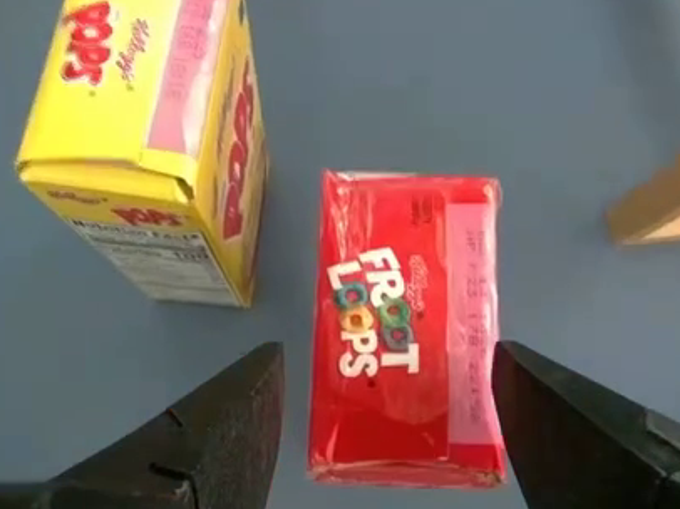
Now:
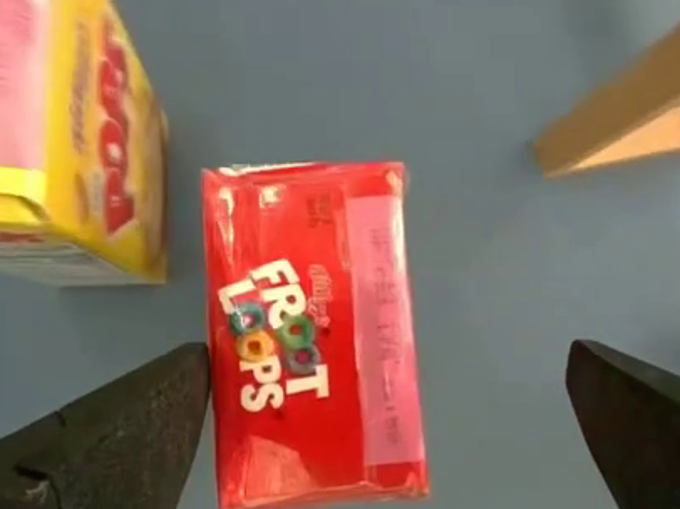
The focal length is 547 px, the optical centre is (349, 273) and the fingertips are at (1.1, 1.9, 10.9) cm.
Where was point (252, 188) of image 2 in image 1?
[364, 189]
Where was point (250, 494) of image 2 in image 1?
[338, 456]
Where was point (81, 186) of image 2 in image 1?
[215, 187]
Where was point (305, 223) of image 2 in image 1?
[409, 221]
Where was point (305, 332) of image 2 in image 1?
[402, 313]
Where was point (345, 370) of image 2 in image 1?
[435, 352]
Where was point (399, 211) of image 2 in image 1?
[492, 221]
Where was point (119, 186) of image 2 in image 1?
[236, 200]
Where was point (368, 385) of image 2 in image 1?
[455, 366]
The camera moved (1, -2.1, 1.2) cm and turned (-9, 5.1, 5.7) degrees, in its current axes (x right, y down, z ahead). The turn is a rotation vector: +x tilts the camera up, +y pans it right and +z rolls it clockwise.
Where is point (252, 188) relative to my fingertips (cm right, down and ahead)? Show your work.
In image 1: (364, 189)
Lens distortion: small
Corrected for the turn = (364, 189) rotated by (9, -5.1, -5.7) degrees = (302, 99)
Shift in y = 99 − 188 = -89 px
Pixels from centre = 99 − 273 = -174 px
Depth = (focal length × move down − pixels from centre × move ahead) / shift = (547 × (-2.1) − (-174) × 1.2) / (-89) = (-1148.7 − (-208.8)) / (-89) = -939.9 / (-89) = 10.6 cm
Right of the camera = (x − centre x) × depth / focal length = (252 − 349) × 10.6 / 547 = -1.9 cm
Down from the camera = (y − centre y) × depth / focal length = (188 − 273) × 10.6 / 547 = -1.6 cm
From the fingertips = (right, down, depth) − fingertips = (-1.9, -1.6, 10.6) − (1.1, 1.9, 10.9) = (-3.0, -3.5, -0.3) cm
If I closed now, would that point be between the fingertips? no
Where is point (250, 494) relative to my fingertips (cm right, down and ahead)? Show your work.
In image 1: (338, 456)
Lens distortion: small
Corrected for the turn = (338, 456) rotated by (9, -5.1, -5.7) degrees = (304, 368)
Shift in y = 368 − 494 = -126 px
Pixels from centre = 368 − 273 = 95 px
Depth = (focal length × move down − pixels from centre × move ahead) / shift = (547 × (-2.1) − 95 × 1.2) / (-126) = (-1148.7 − 114) / (-126) = -1262.7 / (-126) = 10.0 cm
Right of the camera = (x − centre x) × depth / focal length = (250 − 349) × 10.0 / 547 = -1.8 cm
Down from the camera = (y − centre y) × depth / focal length = (494 − 273) × 10.0 / 547 = 4.0 cm
From the fingertips = (right, down, depth) − fingertips = (-1.8, 4.0, 10.0) − (1.1, 1.9, 10.9) = (-2.9, 2.1, -0.9) cm
If I closed now, would that point be between the fingertips? maybe
